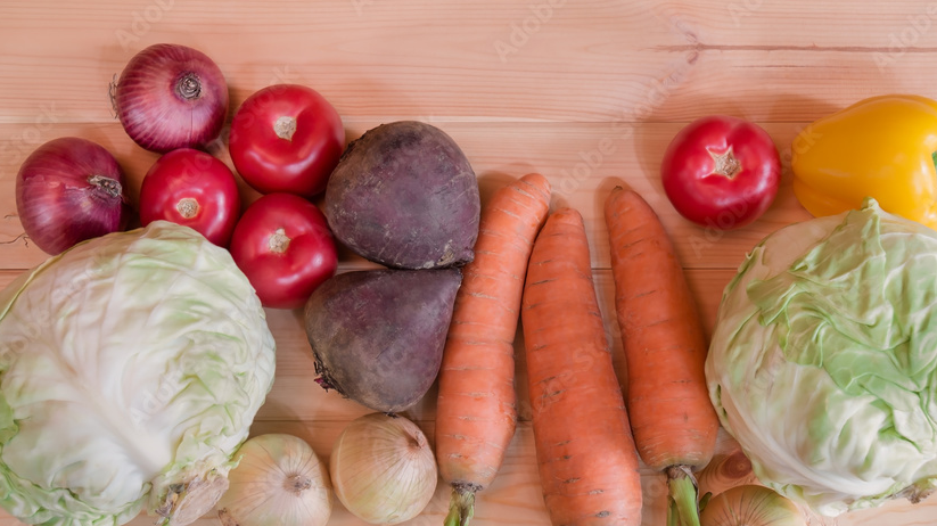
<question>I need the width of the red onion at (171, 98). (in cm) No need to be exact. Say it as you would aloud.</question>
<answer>Seven centimetres</answer>
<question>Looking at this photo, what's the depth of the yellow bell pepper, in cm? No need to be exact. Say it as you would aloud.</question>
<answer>Fifty-eight centimetres</answer>
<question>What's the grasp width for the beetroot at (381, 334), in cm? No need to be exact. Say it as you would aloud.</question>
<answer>Nine centimetres</answer>
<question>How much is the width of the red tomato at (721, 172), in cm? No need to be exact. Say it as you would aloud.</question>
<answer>Seven centimetres</answer>
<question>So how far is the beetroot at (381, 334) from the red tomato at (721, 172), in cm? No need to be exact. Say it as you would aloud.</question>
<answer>Twenty-three centimetres</answer>
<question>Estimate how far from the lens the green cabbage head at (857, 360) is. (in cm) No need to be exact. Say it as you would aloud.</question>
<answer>Fifty centimetres</answer>
